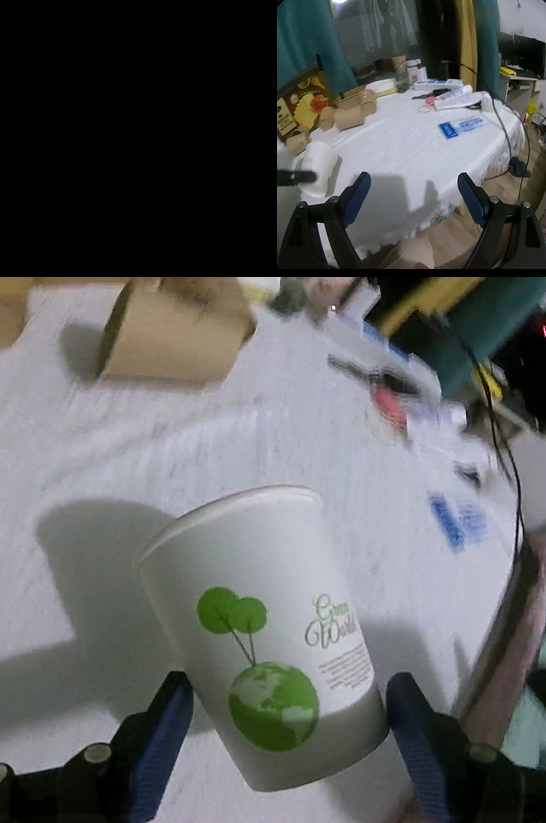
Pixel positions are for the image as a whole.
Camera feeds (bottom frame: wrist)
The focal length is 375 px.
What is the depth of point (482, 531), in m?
0.38
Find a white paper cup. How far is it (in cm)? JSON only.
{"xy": [271, 639], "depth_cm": 9.4}
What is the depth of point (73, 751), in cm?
12.3
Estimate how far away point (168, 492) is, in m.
0.20
